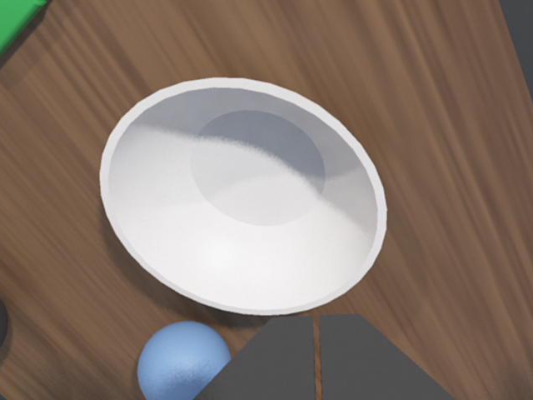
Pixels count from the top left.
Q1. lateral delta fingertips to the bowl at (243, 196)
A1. 2.6 centimetres left

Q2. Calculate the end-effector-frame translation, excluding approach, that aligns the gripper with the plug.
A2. 10.6 centimetres left and 2.7 centimetres up

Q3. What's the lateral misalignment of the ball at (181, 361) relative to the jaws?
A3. 5.7 centimetres left

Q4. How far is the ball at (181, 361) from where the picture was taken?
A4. 26.7 centimetres

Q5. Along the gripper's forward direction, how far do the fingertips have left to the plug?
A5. 13.4 centimetres

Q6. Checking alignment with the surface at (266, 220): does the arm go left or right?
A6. Left

